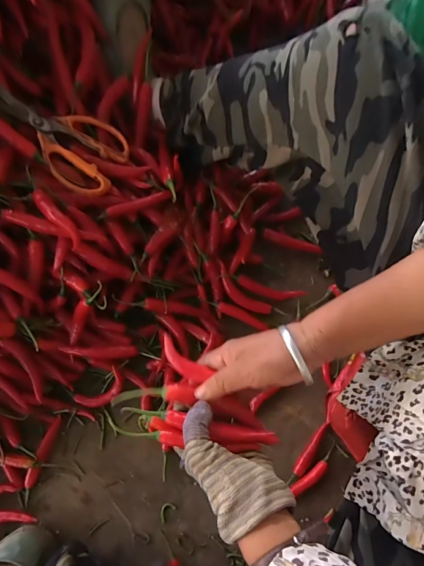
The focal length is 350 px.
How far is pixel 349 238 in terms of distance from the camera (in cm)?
40.0

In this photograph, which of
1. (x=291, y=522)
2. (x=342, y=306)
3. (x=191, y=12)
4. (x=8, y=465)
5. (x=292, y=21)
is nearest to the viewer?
(x=291, y=522)

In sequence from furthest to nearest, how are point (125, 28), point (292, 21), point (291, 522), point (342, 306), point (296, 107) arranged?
point (292, 21)
point (125, 28)
point (296, 107)
point (342, 306)
point (291, 522)

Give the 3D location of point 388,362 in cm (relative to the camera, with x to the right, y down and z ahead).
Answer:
(18.4, 8.8, 36.0)

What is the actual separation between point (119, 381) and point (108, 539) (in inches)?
8.33

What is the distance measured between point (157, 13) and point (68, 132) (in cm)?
25.2

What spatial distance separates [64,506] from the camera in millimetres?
415

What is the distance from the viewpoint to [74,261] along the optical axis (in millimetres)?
443

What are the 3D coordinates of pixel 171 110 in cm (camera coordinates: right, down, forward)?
(-5.4, -21.2, 50.4)

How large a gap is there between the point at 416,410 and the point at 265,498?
0.508 ft

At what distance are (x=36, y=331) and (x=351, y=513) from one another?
1.358 feet

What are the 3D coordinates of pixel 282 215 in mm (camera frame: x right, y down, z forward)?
(110, -95, 584)

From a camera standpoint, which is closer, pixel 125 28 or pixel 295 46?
pixel 295 46

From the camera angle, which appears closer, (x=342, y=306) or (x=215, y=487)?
(x=215, y=487)

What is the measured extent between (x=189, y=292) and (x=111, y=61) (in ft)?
1.039

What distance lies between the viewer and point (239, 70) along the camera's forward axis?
1.392 feet

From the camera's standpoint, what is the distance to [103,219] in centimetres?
45.5

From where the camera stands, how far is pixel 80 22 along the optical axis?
493 mm

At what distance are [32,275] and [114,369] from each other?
0.512 ft

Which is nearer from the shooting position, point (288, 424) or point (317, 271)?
point (288, 424)

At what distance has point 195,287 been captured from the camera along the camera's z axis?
53.2 centimetres

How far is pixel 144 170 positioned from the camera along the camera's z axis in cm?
48.5

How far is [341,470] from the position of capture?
453mm
